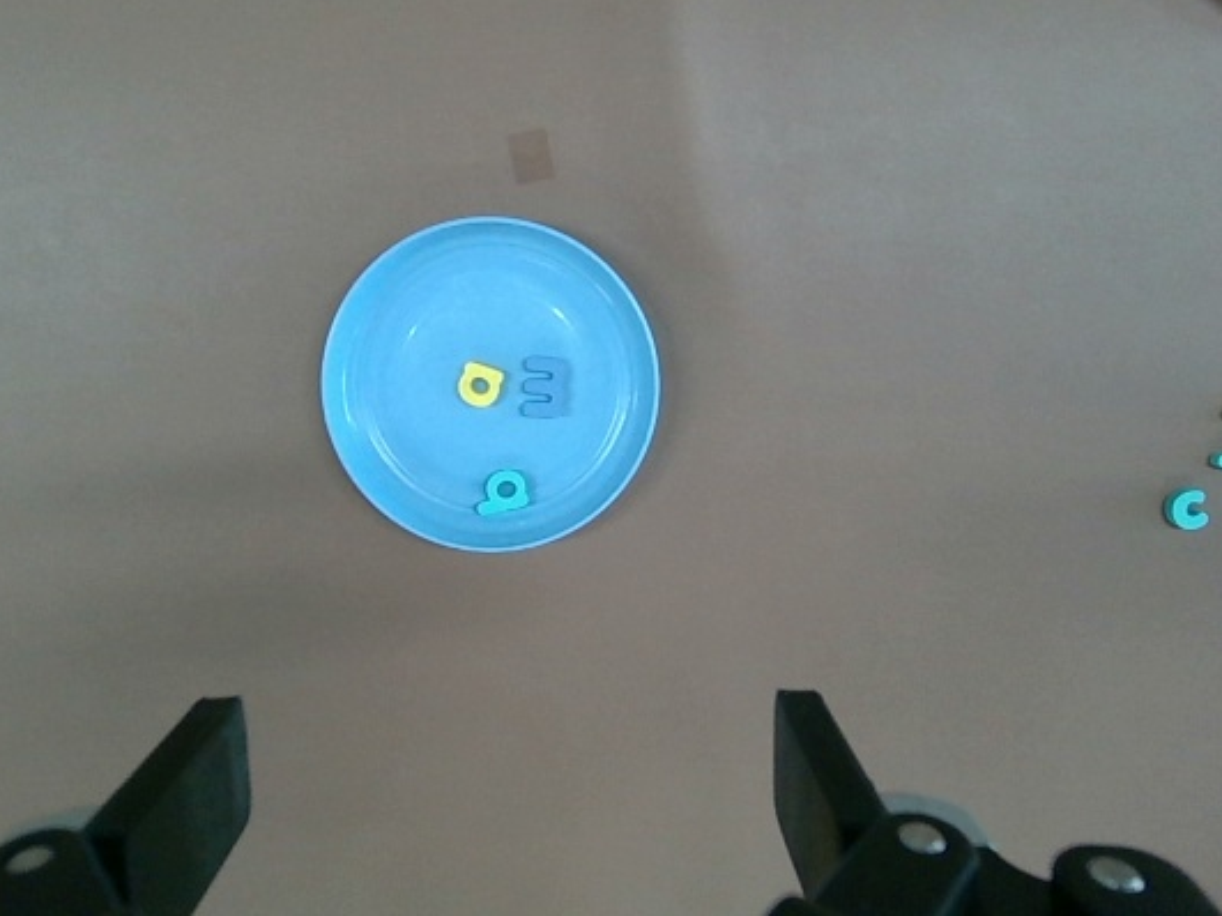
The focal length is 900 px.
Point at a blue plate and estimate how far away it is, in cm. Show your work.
Location: (403, 330)
Endpoints: (321, 384), (661, 384)
Size in the image = 661 − 321 = 340 px
Actual size ≈ 20.0 cm
Distance from the camera = focal length × actual size ÷ size in the image = 900 × 20.0 ÷ 340 = 52.9 cm
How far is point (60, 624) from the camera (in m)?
0.558
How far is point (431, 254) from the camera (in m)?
0.529
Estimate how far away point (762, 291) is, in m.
0.543
